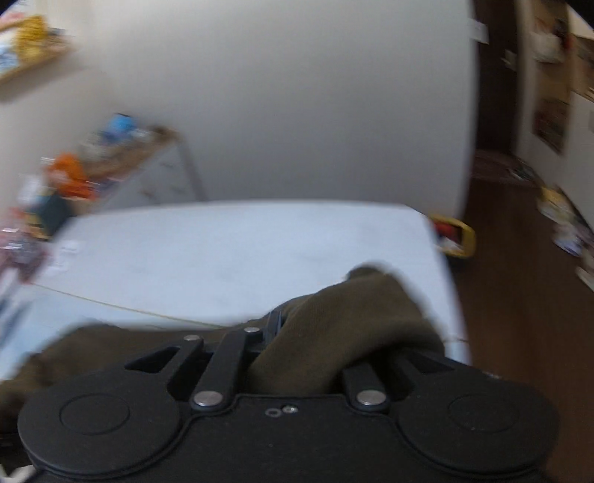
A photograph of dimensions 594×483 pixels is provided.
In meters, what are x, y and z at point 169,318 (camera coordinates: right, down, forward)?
(-0.182, 0.093, 0.375)

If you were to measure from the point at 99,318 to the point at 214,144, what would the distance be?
984 mm

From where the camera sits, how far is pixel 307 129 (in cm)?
101.8

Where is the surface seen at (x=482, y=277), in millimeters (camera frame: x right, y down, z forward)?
(934, 106, 1116)

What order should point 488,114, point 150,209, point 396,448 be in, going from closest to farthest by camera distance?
1. point 396,448
2. point 150,209
3. point 488,114

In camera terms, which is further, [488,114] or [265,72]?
[488,114]

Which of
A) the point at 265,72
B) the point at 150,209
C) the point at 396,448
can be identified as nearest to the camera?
the point at 396,448

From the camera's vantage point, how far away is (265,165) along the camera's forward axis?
1.180m

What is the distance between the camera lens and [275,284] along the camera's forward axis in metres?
0.394

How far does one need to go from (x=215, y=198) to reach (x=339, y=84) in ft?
2.694

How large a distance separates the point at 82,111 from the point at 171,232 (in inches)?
39.62

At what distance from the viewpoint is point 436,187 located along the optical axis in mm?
1027

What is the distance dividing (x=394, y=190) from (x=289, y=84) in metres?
0.609

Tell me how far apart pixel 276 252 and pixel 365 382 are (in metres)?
0.387

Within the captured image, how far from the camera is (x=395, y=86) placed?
805mm

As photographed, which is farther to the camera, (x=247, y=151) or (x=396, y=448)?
(x=247, y=151)

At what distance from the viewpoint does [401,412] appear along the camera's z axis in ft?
0.166

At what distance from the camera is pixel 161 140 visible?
3.667 feet

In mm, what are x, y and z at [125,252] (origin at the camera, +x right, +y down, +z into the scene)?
(-370, -8, 539)

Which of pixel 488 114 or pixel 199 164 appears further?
pixel 488 114

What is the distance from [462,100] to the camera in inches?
29.69

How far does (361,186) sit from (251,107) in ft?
1.869

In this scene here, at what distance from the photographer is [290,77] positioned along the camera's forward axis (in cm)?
88.3
